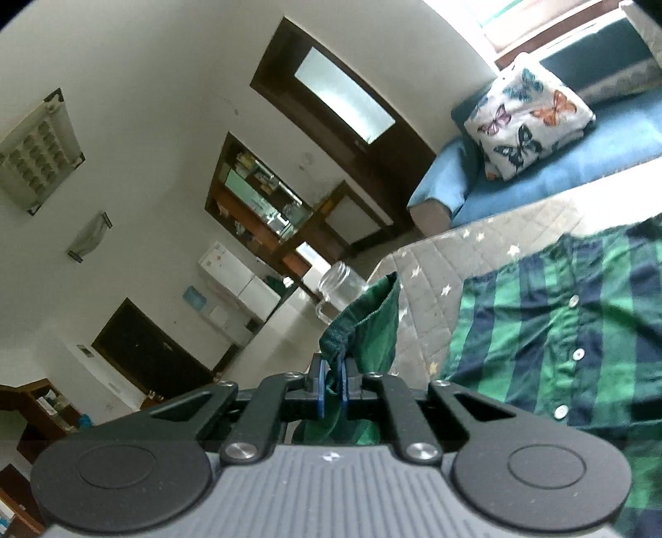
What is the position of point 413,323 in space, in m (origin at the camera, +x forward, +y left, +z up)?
(0.518, -0.143, -0.061)

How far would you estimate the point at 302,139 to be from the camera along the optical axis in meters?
2.660

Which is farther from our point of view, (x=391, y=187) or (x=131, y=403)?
(x=131, y=403)

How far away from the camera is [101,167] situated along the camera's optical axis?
2.376m

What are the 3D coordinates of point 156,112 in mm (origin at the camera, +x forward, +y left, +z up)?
(2469, 1835, 1847)

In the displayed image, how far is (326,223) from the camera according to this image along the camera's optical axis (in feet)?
11.329

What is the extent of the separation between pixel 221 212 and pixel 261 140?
2401 mm

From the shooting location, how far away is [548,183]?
95.4cm

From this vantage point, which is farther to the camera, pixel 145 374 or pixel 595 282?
pixel 145 374

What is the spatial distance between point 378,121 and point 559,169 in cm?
188.9

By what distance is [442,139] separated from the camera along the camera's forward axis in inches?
74.14

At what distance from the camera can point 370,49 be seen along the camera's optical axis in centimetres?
159.4

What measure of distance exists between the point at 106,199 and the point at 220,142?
1585 millimetres

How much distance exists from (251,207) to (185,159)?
58.33 inches

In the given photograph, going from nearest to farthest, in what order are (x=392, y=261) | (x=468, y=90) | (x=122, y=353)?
1. (x=392, y=261)
2. (x=468, y=90)
3. (x=122, y=353)

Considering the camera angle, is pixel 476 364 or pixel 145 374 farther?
pixel 145 374

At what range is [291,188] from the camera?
11.015 feet

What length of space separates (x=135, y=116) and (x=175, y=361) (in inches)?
146.84

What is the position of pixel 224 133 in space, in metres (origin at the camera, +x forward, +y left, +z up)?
(3.144, 1.249, 1.827)

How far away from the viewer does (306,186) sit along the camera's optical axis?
3.179 metres

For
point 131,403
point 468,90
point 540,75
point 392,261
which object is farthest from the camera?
point 131,403

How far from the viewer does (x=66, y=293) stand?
311.0 cm

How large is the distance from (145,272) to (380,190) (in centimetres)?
398.4
